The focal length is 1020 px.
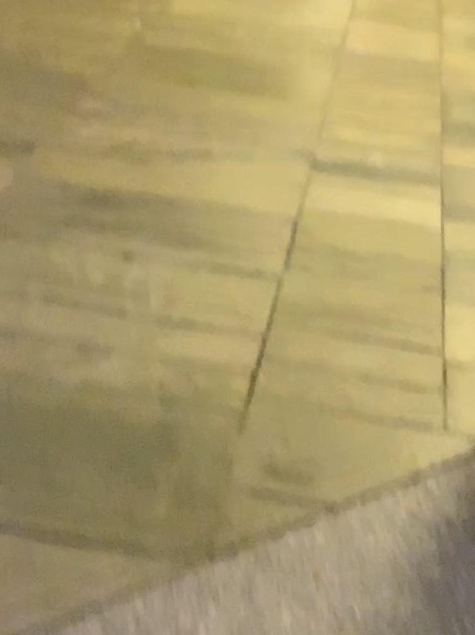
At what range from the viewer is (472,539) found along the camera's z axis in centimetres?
136

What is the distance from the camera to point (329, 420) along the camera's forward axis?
1.56m

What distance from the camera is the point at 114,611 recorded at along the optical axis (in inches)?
48.0

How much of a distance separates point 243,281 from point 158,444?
490mm

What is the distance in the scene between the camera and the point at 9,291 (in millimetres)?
1773

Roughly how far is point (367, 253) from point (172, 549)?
893 millimetres

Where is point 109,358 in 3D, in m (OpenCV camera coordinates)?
(-0.20, 0.06, 1.64)

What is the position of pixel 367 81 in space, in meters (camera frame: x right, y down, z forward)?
(0.37, -0.68, 2.89)

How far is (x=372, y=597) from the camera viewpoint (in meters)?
1.27

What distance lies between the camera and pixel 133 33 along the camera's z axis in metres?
3.06

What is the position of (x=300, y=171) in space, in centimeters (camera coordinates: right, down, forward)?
(14, -33, 232)

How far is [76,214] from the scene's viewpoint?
203cm

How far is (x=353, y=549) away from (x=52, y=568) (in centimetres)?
38

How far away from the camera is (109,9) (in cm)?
325

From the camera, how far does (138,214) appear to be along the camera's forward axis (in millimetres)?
2061
